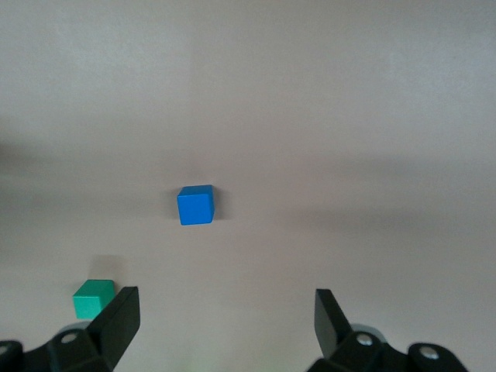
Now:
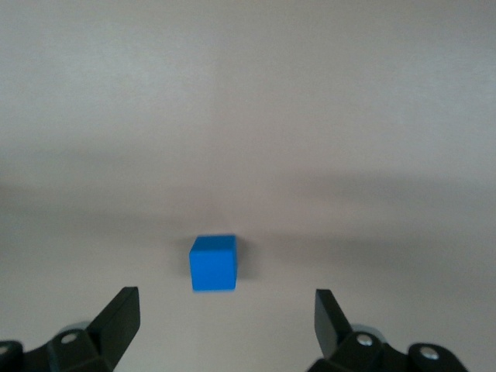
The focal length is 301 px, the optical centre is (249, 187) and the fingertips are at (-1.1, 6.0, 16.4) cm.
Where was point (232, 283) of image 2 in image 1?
[210, 217]
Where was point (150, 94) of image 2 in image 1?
[140, 78]
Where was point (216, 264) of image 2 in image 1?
[197, 204]
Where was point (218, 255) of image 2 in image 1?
[198, 198]
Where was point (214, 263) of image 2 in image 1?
[195, 203]
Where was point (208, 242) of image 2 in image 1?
[191, 189]
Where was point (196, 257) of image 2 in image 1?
[182, 200]
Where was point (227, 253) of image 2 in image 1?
[205, 196]
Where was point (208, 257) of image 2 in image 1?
[191, 200]
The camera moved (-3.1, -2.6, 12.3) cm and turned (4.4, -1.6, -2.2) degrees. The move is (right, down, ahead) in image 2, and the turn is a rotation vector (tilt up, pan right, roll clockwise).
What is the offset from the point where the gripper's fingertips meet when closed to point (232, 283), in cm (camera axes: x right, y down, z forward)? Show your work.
Match in image 1: (210, 217)
Lens distortion: small
Without the rotation = (210, 217) rotated by (-4.4, 1.6, 2.2) degrees = (217, 239)
Shift in y = 239 - 283 = -44 px
Pixels from centre = 239 - 187 = 52 px
Depth = (focal length × move down - pixels from centre × move ahead) / shift = (301 × (-2.6) - 52 × 12.3) / (-44) = (-782.6 - 639.6) / (-44) = -1422.2 / (-44) = 32.3 cm
Right of the camera = (x - centre x) × depth / focal length = (232 - 249) × 32.3 / 301 = -1.8 cm
Down from the camera = (y - centre y) × depth / focal length = (283 - 187) × 32.3 / 301 = 10.3 cm
Offset = (right, down, depth) - fingertips = (-1.8, 10.3, 32.3) - (-1.1, 6.0, 16.4) = (-0.7, 4.3, 15.9) cm
Between the fingers? no
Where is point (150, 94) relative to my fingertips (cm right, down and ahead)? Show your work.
Match in image 1: (140, 78)
Lens distortion: small
Without the rotation = (140, 78) rotated by (-4.4, 1.6, 2.2) degrees = (156, 101)
Shift in y = 101 - 94 = 7 px, too small to triangulate
Estimated depth ≈ 33.7 cm
Right of the camera = (x - centre x) × depth / focal length = (150 - 249) × 33.7 / 301 = -11.1 cm
Down from the camera = (y - centre y) × depth / focal length = (94 - 187) × 33.7 / 301 = -10.4 cm
Offset = (right, down, depth) - fingertips = (-11.1, -10.4, 33.7) - (-1.1, 6.0, 16.4) = (-10.0, -16.4, 17.3) cm
Between the fingers? no
